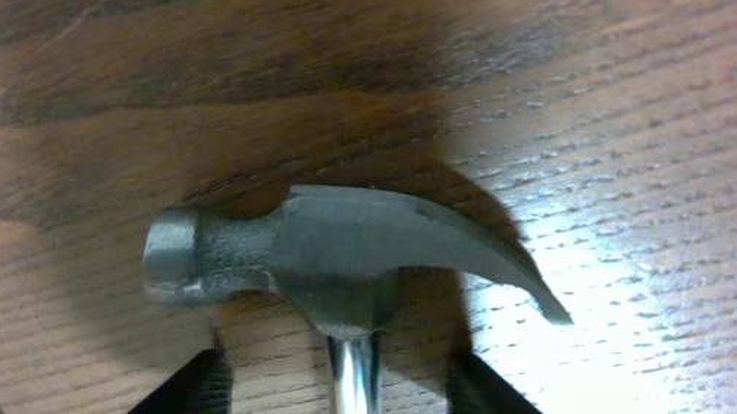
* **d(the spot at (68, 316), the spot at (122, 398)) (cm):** 2.2
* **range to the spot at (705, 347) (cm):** 9.3
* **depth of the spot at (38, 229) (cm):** 8.5
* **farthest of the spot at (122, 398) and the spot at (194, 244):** spot at (122, 398)
